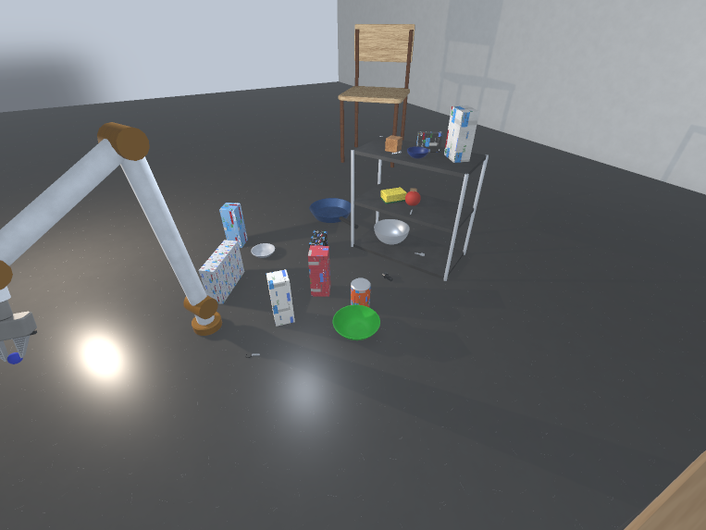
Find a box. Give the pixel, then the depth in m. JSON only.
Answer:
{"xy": [461, 133], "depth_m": 1.234}

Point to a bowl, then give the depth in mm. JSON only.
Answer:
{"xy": [391, 230], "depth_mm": 1740}

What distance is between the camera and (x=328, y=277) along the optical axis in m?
1.33

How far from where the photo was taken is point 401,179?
235.5 cm

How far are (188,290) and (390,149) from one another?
91.4 centimetres

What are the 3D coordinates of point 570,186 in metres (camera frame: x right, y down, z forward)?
(1.404, -0.508, 2.272)

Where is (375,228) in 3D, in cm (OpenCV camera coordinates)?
(10.7, -17.4, 168.4)

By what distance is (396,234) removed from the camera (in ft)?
5.67

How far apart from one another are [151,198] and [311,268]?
1.910 ft

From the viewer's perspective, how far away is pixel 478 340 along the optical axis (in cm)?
120.5

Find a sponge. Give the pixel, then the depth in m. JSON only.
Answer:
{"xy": [393, 195], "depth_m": 1.509}

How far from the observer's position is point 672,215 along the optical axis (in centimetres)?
194.8

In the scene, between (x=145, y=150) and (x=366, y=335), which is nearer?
(x=145, y=150)

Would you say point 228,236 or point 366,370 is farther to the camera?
point 228,236

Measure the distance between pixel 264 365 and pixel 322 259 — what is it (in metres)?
0.42

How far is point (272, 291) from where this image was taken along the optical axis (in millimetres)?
1159

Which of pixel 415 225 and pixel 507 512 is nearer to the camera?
pixel 507 512

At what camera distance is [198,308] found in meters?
1.14

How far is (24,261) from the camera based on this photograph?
1.57 m

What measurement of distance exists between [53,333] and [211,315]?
58.2cm
